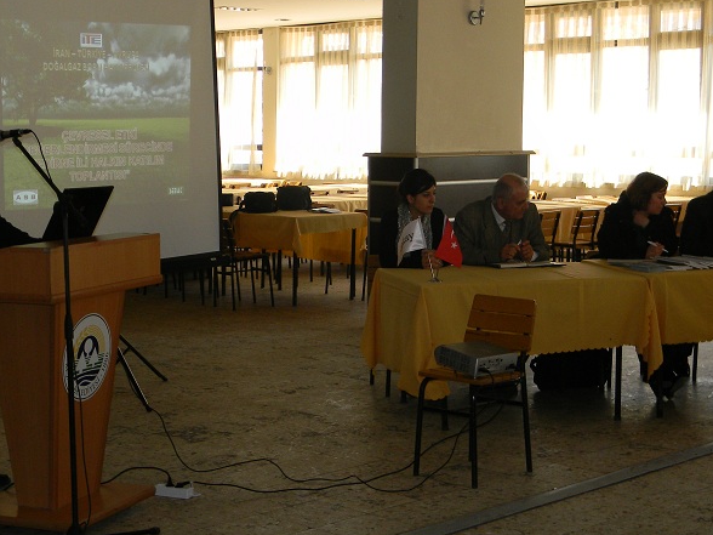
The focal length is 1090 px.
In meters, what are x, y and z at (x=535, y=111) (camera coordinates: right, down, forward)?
(2.50, -2.18, 15.23)

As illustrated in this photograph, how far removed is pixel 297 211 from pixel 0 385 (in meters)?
6.48

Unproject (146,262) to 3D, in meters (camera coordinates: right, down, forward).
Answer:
(-0.79, -0.02, 4.11)

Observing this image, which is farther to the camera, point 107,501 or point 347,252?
point 347,252

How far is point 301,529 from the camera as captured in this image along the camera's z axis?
13.5 feet

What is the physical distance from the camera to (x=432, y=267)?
18.3 ft

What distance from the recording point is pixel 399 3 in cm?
933

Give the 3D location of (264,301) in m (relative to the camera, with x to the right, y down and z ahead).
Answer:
(-0.84, 0.31, 9.95)

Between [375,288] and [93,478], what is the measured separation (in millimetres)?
2200

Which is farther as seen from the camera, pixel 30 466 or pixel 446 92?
pixel 446 92

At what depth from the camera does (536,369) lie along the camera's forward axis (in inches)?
254

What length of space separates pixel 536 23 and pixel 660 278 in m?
10.1

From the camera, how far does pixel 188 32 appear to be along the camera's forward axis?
656 cm

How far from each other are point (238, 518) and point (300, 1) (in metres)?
11.1

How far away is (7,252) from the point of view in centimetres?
366

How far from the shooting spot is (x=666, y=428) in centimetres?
562

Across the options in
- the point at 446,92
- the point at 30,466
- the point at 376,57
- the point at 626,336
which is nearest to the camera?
the point at 30,466

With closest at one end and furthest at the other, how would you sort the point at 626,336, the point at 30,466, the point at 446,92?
the point at 30,466 → the point at 626,336 → the point at 446,92

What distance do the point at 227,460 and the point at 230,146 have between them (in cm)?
1458

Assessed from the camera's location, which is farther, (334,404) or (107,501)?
(334,404)

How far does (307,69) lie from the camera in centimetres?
1788

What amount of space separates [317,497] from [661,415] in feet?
7.40

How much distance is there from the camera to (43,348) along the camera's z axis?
12.4ft
